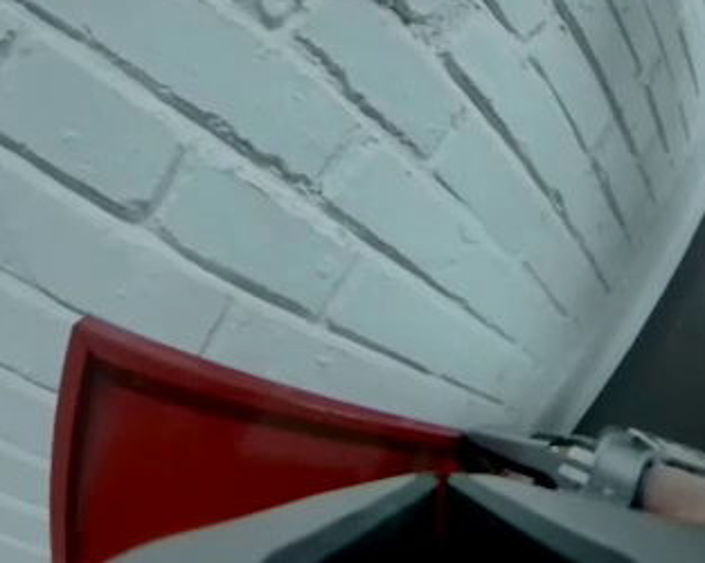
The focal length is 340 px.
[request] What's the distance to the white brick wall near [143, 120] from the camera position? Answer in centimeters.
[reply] 16.4cm
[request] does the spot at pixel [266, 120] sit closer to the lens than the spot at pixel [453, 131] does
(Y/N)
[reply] Y
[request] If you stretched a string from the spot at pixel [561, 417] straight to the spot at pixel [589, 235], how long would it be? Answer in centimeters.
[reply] 23.4cm
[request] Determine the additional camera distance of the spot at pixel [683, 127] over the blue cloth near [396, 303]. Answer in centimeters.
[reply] I don't see the blue cloth anywhere in the frame.
